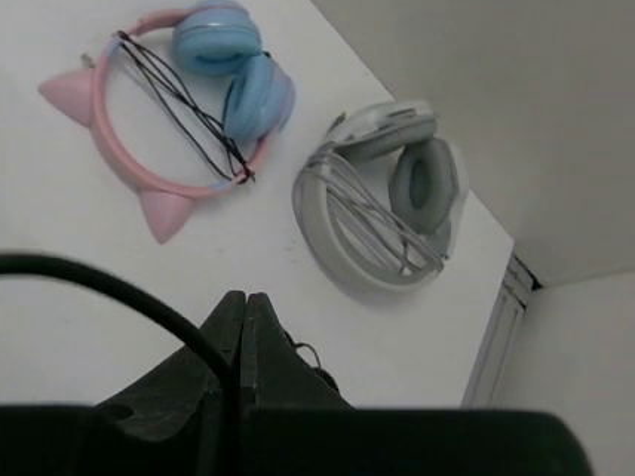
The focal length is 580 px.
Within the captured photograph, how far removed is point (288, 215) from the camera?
0.618 metres

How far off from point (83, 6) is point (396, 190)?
399 mm

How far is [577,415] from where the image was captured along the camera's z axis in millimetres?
712

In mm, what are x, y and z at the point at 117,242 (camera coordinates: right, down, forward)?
(-172, 4, 489)

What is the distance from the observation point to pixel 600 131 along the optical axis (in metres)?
0.696

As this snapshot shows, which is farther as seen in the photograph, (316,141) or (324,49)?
(324,49)

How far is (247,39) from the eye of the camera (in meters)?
0.542

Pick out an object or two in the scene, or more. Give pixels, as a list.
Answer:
- thin black cable (3, 267)

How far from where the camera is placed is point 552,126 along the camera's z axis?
717 millimetres

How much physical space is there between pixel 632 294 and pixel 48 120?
735mm

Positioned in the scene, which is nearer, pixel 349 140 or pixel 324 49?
pixel 349 140

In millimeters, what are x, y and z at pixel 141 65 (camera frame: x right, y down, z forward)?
(-168, -164, 541)

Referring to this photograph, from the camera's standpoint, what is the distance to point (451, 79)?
729mm

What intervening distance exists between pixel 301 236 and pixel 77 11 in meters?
0.311

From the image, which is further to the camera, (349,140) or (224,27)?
(349,140)

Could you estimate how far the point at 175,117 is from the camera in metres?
0.552

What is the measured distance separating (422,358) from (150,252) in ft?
1.149

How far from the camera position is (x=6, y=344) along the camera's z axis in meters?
0.414
